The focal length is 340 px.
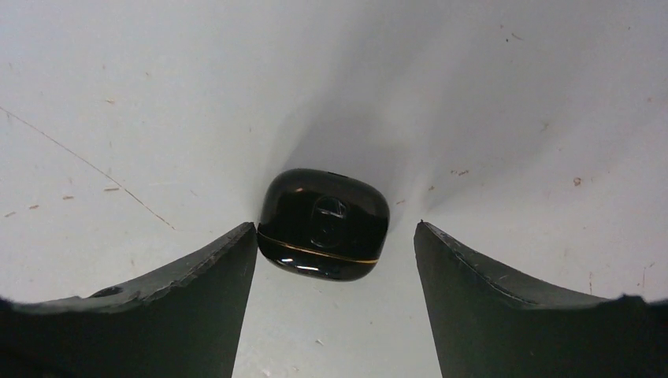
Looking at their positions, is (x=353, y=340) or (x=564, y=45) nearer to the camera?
(x=564, y=45)

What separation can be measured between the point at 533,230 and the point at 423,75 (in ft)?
0.306

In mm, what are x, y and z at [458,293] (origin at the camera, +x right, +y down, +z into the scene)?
(35, 29, 96)

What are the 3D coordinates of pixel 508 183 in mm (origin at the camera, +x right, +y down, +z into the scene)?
(81, -4, 158)

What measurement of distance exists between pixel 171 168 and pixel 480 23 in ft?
0.478

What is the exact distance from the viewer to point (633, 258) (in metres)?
0.173

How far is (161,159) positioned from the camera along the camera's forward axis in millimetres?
145

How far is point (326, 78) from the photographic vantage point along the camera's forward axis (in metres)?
0.142

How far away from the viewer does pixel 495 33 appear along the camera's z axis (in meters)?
0.143

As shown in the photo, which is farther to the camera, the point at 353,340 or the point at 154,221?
the point at 353,340

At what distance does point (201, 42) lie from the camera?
13.6 centimetres

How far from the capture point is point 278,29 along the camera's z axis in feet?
0.448

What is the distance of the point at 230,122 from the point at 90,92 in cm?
5.7

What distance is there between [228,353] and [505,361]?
0.082m

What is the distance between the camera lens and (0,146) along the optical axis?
13.9cm

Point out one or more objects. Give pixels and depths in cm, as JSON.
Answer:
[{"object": "glossy charging case", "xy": [323, 224], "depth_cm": 13.7}]

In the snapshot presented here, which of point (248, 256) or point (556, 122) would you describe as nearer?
point (248, 256)

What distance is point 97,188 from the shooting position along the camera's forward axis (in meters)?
0.146
